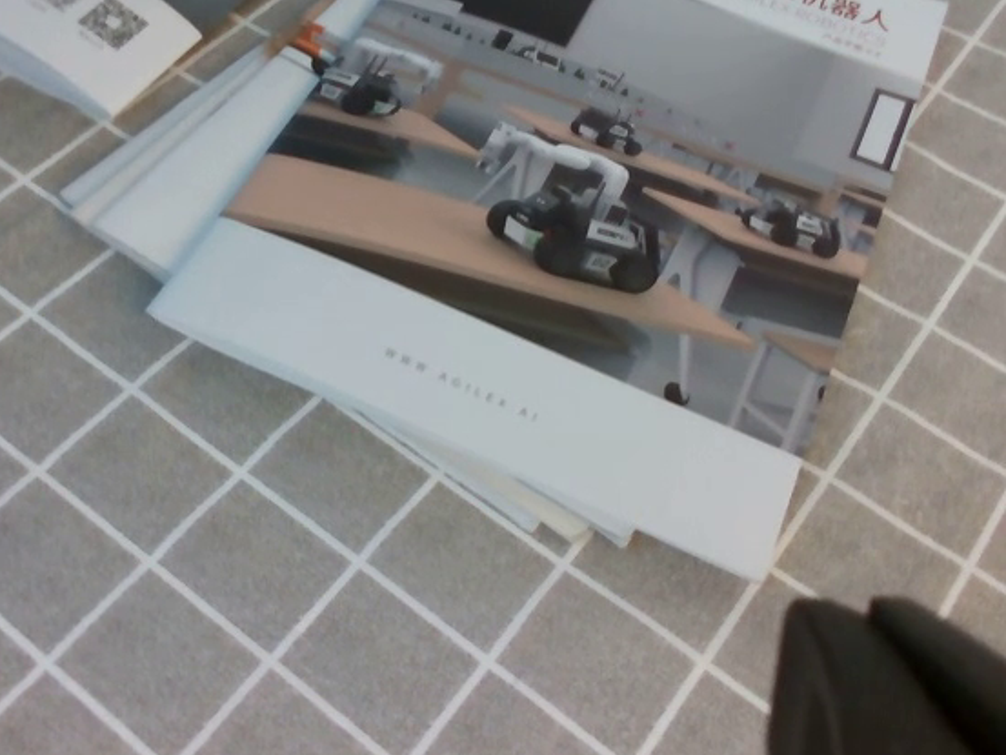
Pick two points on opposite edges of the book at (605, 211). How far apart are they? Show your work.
Real size ≈ 23.5 cm
Edges: (236, 90), (853, 293)
Apparent size = √((853 − 236)² + (293 − 90)²) = 650 px
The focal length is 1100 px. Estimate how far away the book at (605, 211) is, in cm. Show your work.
Depth = focal length × real size ÷ apparent size = 1100 × 23.5 ÷ 650 = 39.8 cm
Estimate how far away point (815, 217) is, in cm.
40.5
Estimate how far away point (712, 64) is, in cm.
43.8
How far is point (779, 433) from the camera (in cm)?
35.4
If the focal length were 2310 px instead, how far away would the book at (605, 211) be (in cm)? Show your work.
Depth = focal length × real size ÷ apparent size = 2310 × 23.5 ÷ 650 = 83.5 cm
